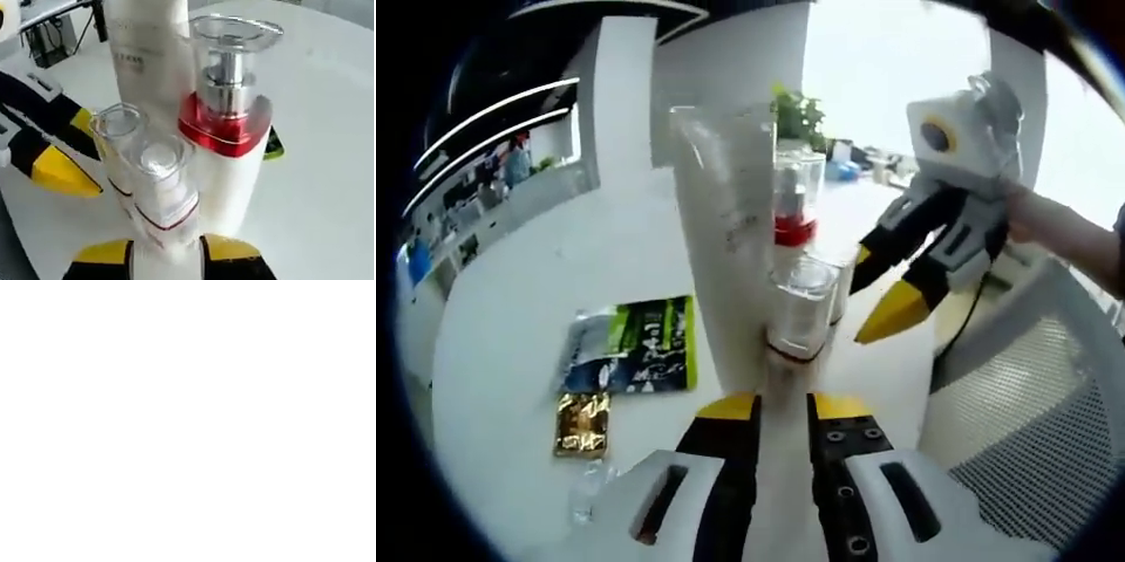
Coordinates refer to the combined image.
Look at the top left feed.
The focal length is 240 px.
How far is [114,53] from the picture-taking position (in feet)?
0.397

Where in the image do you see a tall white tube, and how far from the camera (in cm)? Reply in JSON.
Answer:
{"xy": [147, 32], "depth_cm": 9.9}

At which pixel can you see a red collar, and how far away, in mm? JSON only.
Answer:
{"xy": [224, 133], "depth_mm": 94}

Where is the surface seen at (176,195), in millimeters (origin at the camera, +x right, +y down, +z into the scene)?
(-5, 24, 103)

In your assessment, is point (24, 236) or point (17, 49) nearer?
point (17, 49)

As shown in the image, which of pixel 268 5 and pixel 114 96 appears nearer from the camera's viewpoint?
pixel 114 96

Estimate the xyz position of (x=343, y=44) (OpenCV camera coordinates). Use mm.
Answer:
(429, -251, 503)

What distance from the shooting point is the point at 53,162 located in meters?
0.129

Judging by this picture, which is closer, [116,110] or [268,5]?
[116,110]

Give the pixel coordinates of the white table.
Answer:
[373,155]

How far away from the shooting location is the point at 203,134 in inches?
3.79

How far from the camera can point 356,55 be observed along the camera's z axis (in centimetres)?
45.2

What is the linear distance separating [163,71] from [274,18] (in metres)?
0.706

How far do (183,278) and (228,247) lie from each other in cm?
9.3

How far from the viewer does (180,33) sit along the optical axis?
0.296ft

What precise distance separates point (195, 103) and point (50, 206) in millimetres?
198

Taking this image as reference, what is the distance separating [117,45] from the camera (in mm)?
116

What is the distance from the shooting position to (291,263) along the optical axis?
0.162m

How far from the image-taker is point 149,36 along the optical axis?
0.100 metres

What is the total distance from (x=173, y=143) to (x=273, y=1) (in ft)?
3.445
